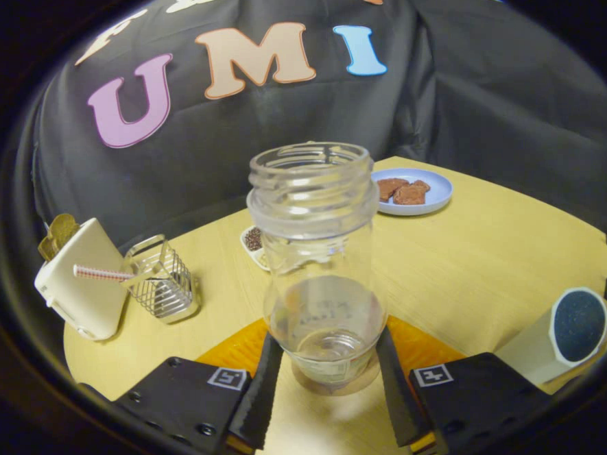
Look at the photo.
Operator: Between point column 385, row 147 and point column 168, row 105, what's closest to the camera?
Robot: Point column 168, row 105
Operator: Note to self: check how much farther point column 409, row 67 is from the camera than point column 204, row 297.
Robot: 340 millimeters
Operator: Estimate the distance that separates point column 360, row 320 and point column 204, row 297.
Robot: 235 millimeters
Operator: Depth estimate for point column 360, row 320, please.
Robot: 94 millimeters
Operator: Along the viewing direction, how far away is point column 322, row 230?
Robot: 67 millimeters
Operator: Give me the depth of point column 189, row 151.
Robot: 484 millimeters
